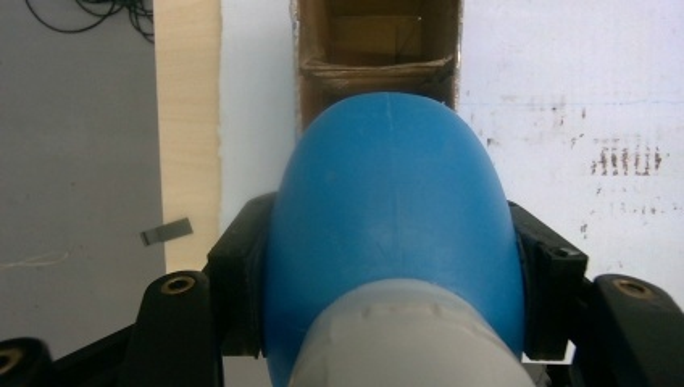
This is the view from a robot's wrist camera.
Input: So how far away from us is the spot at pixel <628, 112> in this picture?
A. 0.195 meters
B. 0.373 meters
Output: B.
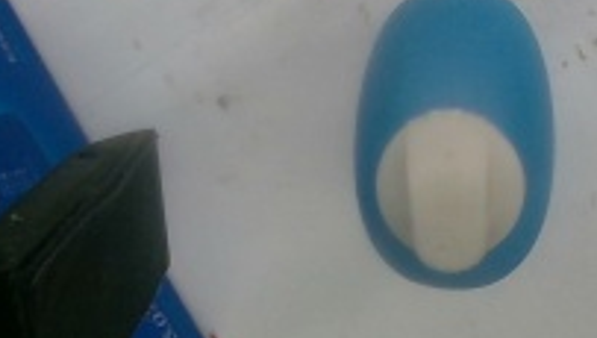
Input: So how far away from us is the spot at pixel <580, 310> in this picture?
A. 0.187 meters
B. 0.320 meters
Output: B.
